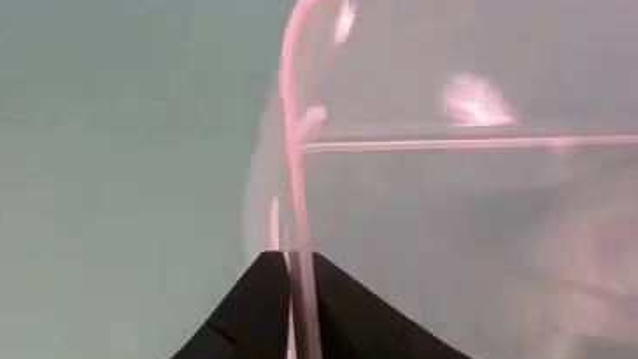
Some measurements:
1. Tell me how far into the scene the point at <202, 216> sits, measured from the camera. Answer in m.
0.210
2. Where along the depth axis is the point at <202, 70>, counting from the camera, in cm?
22.5
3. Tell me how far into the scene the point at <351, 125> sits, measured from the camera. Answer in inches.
8.0
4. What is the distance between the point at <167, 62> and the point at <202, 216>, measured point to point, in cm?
6.5
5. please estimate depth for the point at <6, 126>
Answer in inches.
8.5
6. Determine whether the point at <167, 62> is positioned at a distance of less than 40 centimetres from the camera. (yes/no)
Yes
